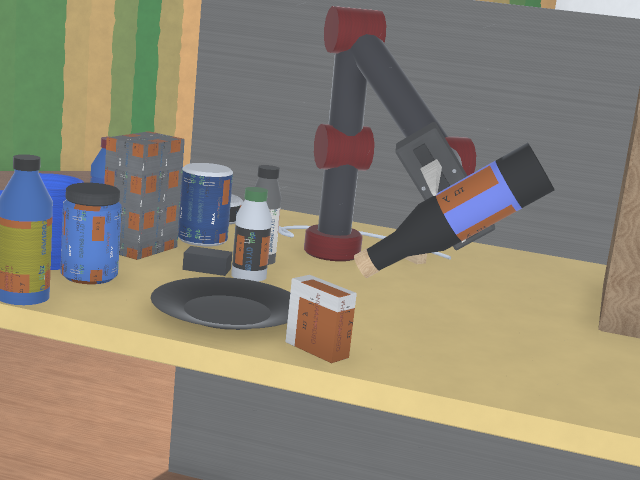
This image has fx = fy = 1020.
Q1. So how far away from us is the plate @ <223, 302> in this picture? In m, please. No need to be exact.
A1. 1.3 meters.

Q2. What's the distance from my viewpoint to the bottle @ <462, 210>? In m, please. No need to be exact.
A2. 1.1 meters.

Q3. Quick one: depth of the point at <81, 269>? In m, please. No need to be exact.
A3. 1.3 meters.

Q4. What is the distance between the camera and the point at <398, 323>? In m, please. No need to be exact.
A4. 1.3 meters.

Q5. Guess how far the point at <306, 288> is from the lens. In m, please. No need to be exact.
A5. 1.1 meters.

Q6. Checking: how far is the box @ <146, 190> from my camera right now? In m, please. No need to be exact.
A6. 1.4 meters.

